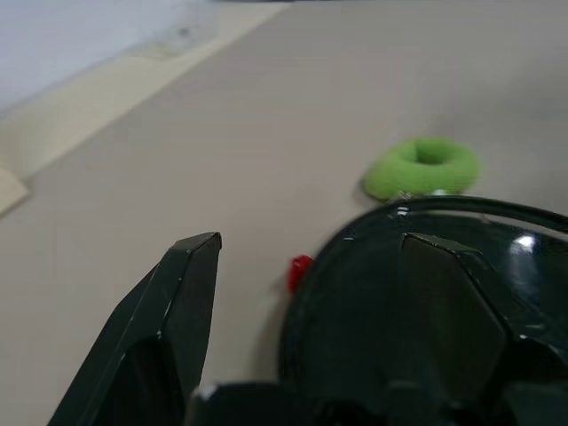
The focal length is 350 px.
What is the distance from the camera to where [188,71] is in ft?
1.65

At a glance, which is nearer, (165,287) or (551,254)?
(165,287)

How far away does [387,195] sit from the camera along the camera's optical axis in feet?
0.80

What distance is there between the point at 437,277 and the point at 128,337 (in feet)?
0.22

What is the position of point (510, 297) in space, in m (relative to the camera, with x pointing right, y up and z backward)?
(0.044, -0.016, -0.066)

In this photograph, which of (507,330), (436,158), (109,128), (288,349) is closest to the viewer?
(507,330)

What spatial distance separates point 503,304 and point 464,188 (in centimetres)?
19.5

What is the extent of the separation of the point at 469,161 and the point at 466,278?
19.8 cm

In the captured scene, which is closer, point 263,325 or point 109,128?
point 263,325

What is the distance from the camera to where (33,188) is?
0.34m

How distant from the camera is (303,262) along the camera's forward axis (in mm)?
203

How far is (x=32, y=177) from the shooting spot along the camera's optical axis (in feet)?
1.18

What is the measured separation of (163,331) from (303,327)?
0.408ft

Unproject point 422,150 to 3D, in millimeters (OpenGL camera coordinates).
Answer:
(104, 48, -260)

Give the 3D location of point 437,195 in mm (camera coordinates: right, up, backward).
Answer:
(95, 12, -215)

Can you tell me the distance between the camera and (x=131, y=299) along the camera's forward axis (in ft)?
0.22

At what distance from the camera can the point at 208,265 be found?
90 mm

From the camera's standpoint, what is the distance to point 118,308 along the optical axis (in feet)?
0.21

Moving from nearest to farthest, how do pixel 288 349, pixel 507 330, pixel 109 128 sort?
pixel 507 330 < pixel 288 349 < pixel 109 128

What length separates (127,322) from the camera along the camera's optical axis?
0.207 feet

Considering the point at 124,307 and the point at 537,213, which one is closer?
the point at 124,307

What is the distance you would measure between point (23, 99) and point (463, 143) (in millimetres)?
598
